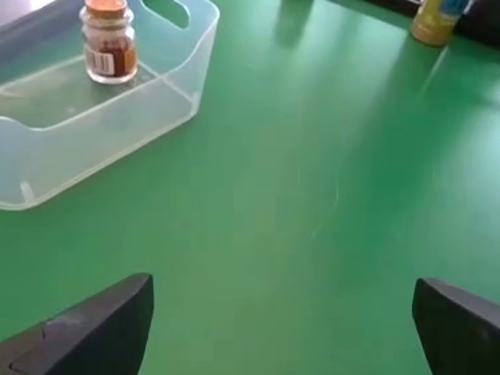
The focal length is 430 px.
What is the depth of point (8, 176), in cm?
25.0
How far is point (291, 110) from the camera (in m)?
0.372
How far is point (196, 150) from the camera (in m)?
0.326
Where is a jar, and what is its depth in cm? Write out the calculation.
Position in the image: (107, 14)
Opposite edges: (85, 41), (133, 35)
Size in pixels = √((133 − 85)² + (41 − 35)²) = 48 px
Actual size ≈ 3.6 cm
Distance from the camera = focal length × actual size / size in pixels = 430 × 3.6 / 48 = 32.2 cm
